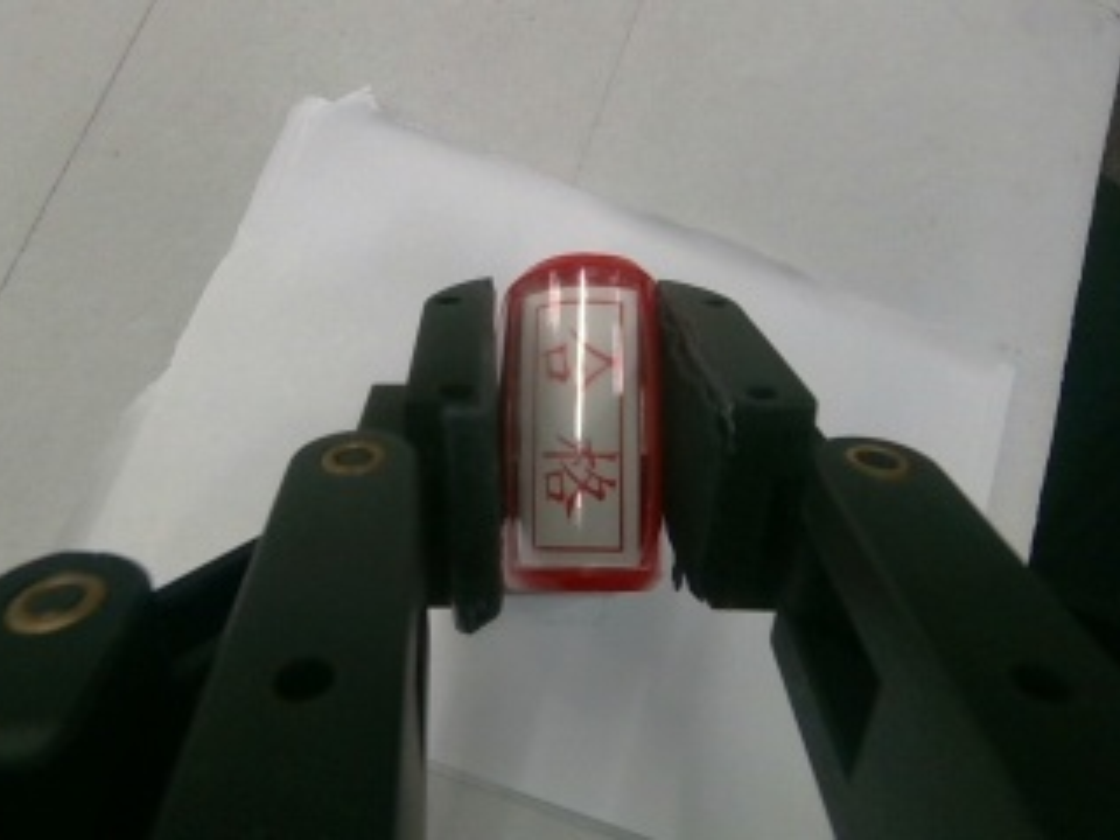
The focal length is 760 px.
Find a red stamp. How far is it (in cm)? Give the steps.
Location: (579, 428)
Edges: (581, 253), (581, 589)
Apparent size = 589 - 253 = 336 px
Actual size ~ 4.7 cm
Distance = focal length * actual size / apparent size = 760 * 4.7 / 336 = 10.6 cm
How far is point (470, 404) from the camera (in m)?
0.086
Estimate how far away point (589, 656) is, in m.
0.130
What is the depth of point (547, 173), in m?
0.149
